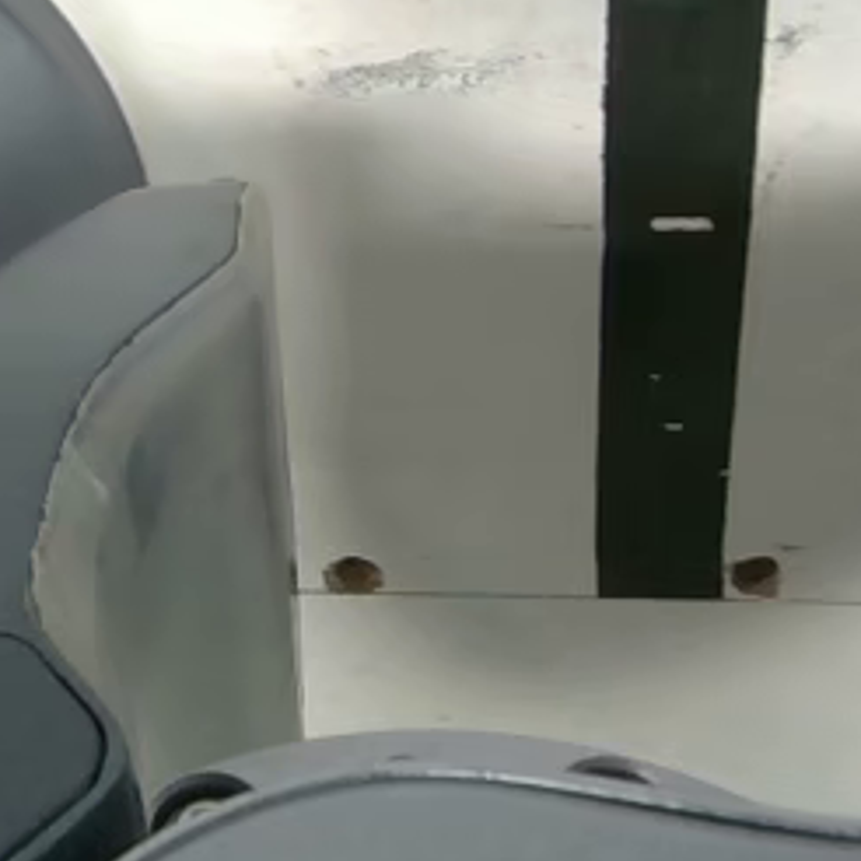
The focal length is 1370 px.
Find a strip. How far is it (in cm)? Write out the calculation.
Location: (684, 82)
Edges: (608, 68), (762, 79)
Apparent size = √((762 − 608)² + (79 − 68)²) = 154 px
Real size ≈ 2.0 cm
Depth = focal length × real size ÷ apparent size = 1370 × 2.0 ÷ 154 = 17.8 cm
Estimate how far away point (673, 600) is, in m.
0.223
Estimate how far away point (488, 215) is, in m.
0.192
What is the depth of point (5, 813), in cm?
6.6
